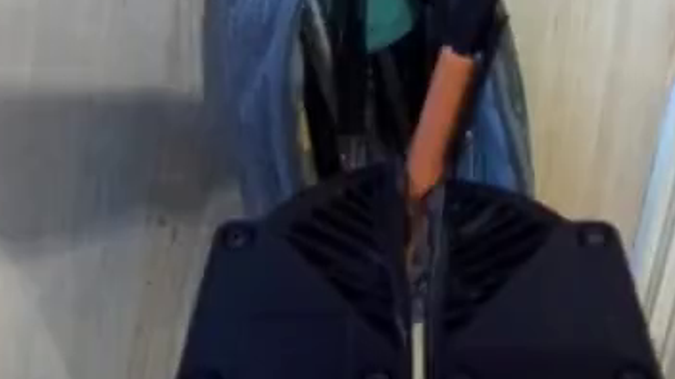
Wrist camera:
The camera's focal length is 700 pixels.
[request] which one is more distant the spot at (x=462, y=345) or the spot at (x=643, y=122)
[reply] the spot at (x=643, y=122)
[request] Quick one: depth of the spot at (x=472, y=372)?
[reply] 11.9 cm
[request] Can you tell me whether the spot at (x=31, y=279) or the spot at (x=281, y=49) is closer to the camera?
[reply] the spot at (x=281, y=49)
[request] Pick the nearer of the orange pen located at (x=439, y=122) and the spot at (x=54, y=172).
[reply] the orange pen located at (x=439, y=122)
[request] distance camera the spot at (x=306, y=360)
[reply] 12.0 cm
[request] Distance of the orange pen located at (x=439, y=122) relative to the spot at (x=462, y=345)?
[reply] 8.5 cm
